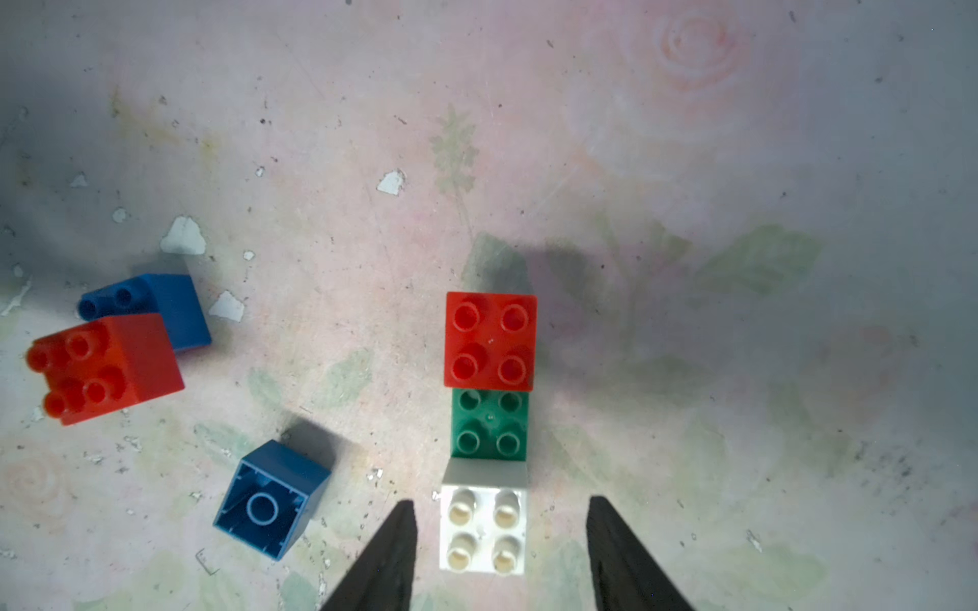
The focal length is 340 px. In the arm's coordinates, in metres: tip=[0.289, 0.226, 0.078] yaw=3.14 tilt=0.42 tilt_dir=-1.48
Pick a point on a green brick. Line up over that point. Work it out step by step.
Green brick: at (489, 423)
Going straight down, the gripper lands at: (497, 446)
Gap right in the picture ≈ -0.003 m
Gap up in the picture ≈ 0.008 m
Picture right, in the arm's axes = (cos(yaw), sin(yaw)) = (cos(3.14), sin(3.14)) = (-1.000, 0.002)
Picture up, in the arm's axes = (-sin(yaw), cos(yaw)) = (-0.002, -1.000)
Move = gap right × picture right + gap up × picture up = -0.003 × (-1.000, 0.002) + 0.008 × (-0.002, -1.000) = (0.003, -0.008) m
Goal = tip + move = (0.289, 0.226) + (0.003, -0.008) = (0.292, 0.218) m
Distance to move = √(0.003² + (-0.008)²) = 0.009 m
Lined up before moving (within 0.02 m)? 0.009 < 0.02, so yes
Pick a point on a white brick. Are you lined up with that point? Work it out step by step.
White brick: at (485, 529)
Going straight down, the gripper lands at: (497, 446)
Gap right in the picture ≈ -0.004 m
Gap up in the picture ≈ -0.021 m
Picture right, in the arm's axes = (cos(yaw), sin(yaw)) = (cos(3.14), sin(3.14)) = (-1.000, 0.002)
Picture up, in the arm's axes = (-sin(yaw), cos(yaw)) = (-0.002, -1.000)
Move = gap right × picture right + gap up × picture up = -0.004 × (-1.000, 0.002) + (-0.021) × (-0.002, -1.000) = (0.004, 0.021) m
Goal = tip + move = (0.289, 0.226) + (0.004, 0.021) = (0.293, 0.247) m
Distance to move = √(0.004² + 0.021²) = 0.021 m
Lined up (within 0.02 m)? 0.021 ≥ 0.02, so no
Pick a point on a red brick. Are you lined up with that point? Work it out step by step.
Red brick: at (490, 341)
Going straight down, the gripper lands at: (497, 446)
Gap right in the picture ≈ -0.002 m
Gap up in the picture ≈ 0.040 m
Picture right, in the arm's axes = (cos(yaw), sin(yaw)) = (cos(3.14), sin(3.14)) = (-1.000, 0.002)
Picture up, in the arm's axes = (-sin(yaw), cos(yaw)) = (-0.002, -1.000)
Move = gap right × picture right + gap up × picture up = -0.002 × (-1.000, 0.002) + 0.040 × (-0.002, -1.000) = (0.002, -0.040) m
Goal = tip + move = (0.289, 0.226) + (0.002, -0.040) = (0.291, 0.186) m
Distance to move = √(0.002² + (-0.040)²) = 0.040 m
Lined up (within 0.02 m)? 0.040 ≥ 0.02, so no
